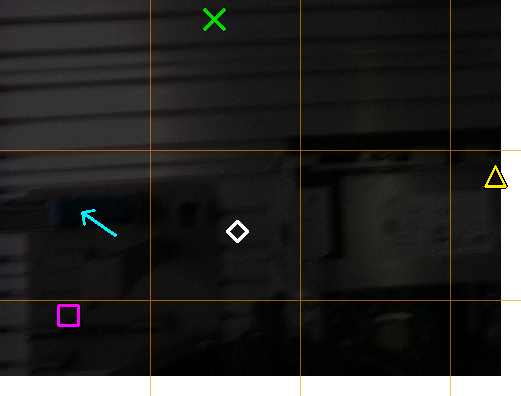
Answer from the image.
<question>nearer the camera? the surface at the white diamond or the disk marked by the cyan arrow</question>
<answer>the disk marked by the cyan arrow</answer>
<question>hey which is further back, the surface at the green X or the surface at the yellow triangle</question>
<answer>the surface at the green X</answer>
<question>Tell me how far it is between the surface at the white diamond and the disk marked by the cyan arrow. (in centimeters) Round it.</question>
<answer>18 cm</answer>
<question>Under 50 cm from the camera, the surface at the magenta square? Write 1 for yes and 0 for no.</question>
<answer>1</answer>
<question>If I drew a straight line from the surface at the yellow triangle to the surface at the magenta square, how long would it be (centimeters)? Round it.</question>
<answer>42 cm</answer>
